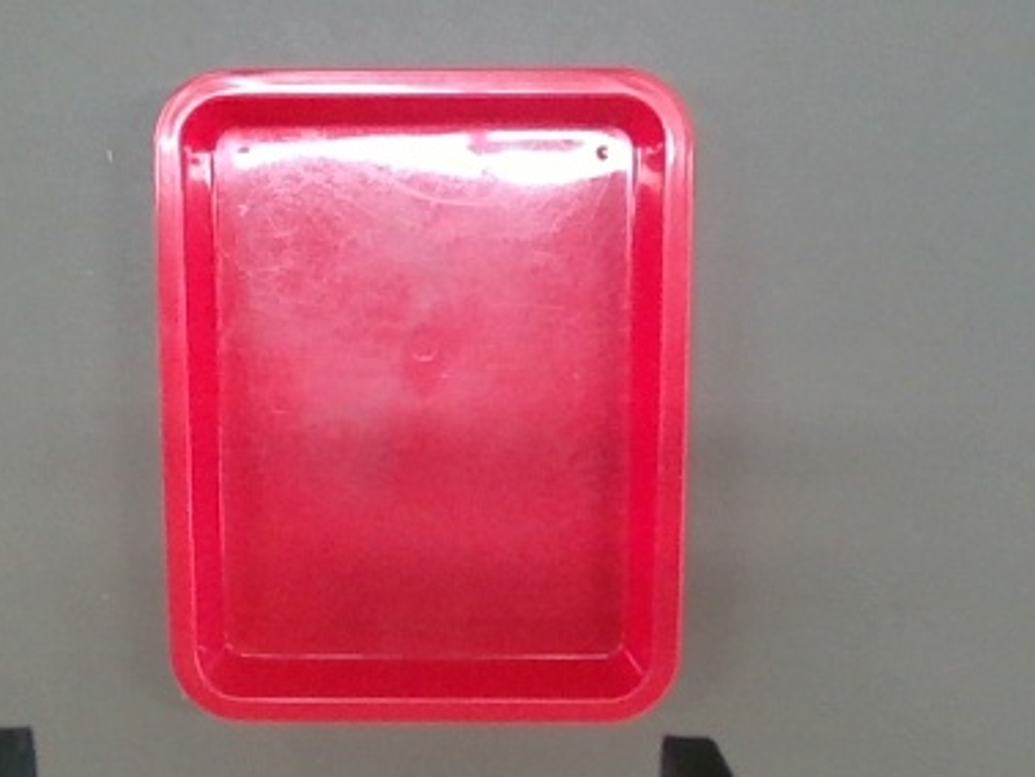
Does the red tray at pixel <425, 272> stretch wider than 200 mm? Yes or no?
Yes.
